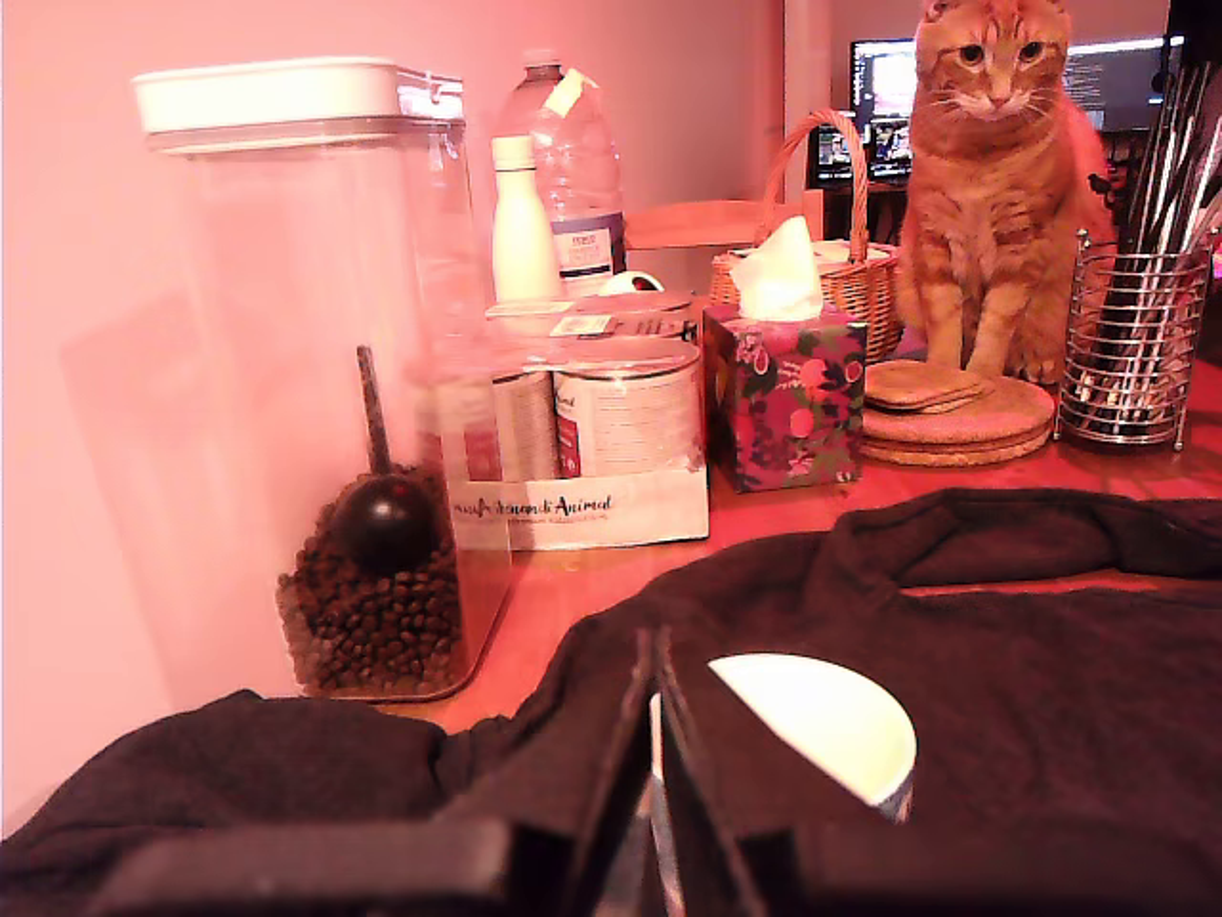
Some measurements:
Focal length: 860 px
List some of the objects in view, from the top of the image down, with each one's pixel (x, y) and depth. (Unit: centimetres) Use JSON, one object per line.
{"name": "clear plastic bottle", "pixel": [575, 151], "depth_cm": 72.1}
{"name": "clear plastic food container", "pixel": [331, 247], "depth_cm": 33.5}
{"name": "white bottle", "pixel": [524, 249], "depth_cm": 64.1}
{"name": "wire utensil holder", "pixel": [1135, 319], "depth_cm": 59.7}
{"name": "floral tissue box", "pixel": [785, 398], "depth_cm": 59.9}
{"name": "round cork trivet", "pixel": [1014, 409], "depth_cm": 65.6}
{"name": "round cork trivet", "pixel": [909, 455], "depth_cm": 64.3}
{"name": "black shirt", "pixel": [1049, 654], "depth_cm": 42.1}

